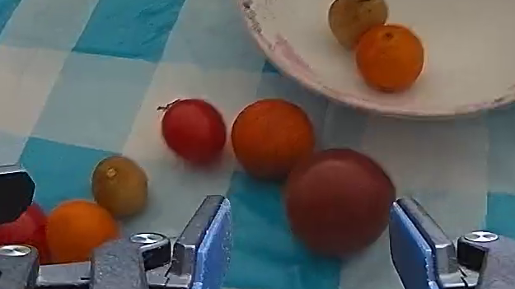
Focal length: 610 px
Stitching this image onto the right end of a panorama, would the dull olive-brown fruit at 353,12 sit nearer the stitch line than the far edge? Format: JSON

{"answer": "no"}

Explaining to a person looking back at the camera: is the glossy red fruit at 193,123 on their right or left relative to the dull olive-brown fruit at 353,12? Format: JSON

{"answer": "right"}

